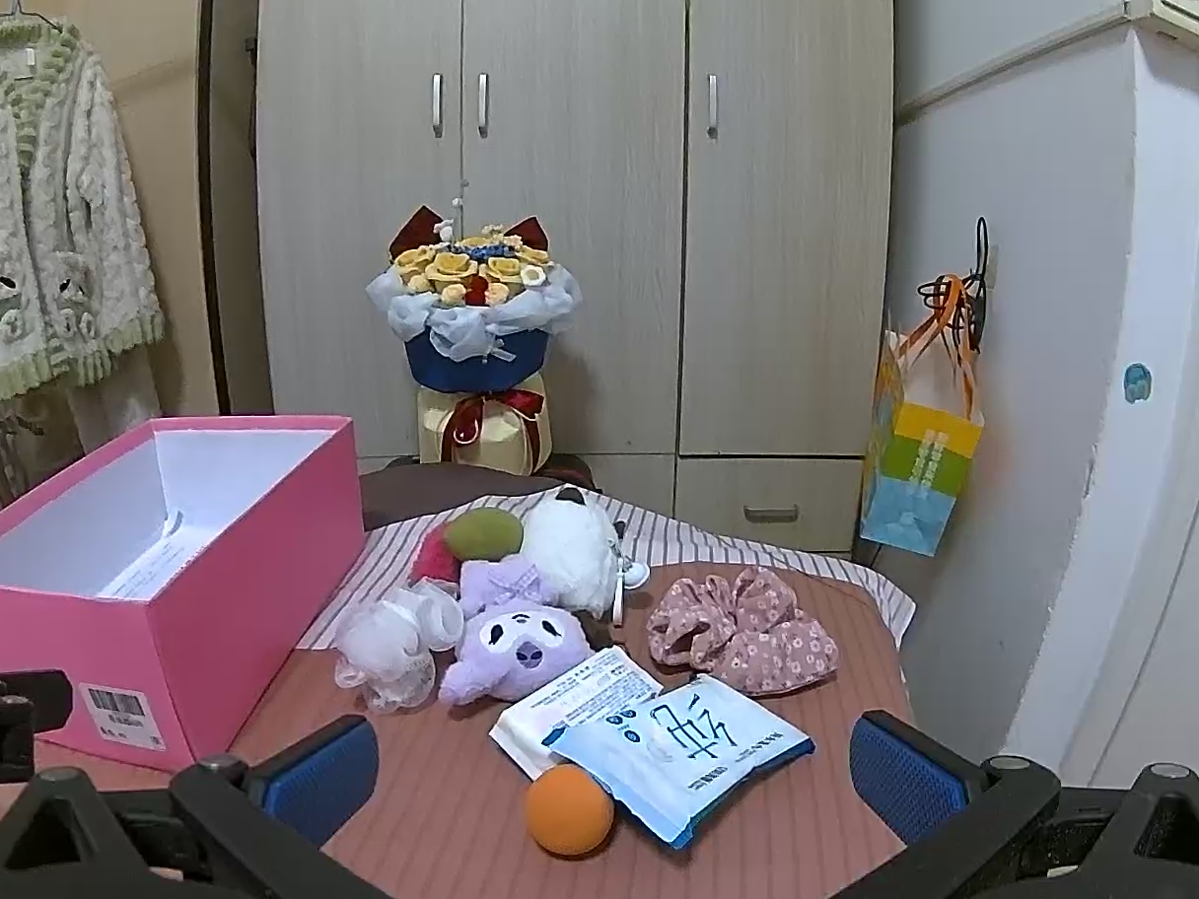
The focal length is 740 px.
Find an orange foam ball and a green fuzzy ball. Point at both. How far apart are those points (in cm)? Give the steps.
Orange foam ball: at (565, 803), depth ≈ 30.8 cm
Green fuzzy ball: at (489, 531), depth ≈ 47.1 cm
Difference in the image plane ≈ 13.6 cm
Depth difference = 47.1 - 30.8 = 16.3 cm
Total distance = sqrt(difference in the image plane^2 + depth difference^2) = sqrt(13.6^2 + 16.3^2) = 21.2 cm
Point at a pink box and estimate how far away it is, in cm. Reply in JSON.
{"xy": [138, 522], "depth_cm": 53.5}
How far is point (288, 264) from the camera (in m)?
1.07
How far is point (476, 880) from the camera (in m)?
0.30
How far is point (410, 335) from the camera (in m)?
0.87
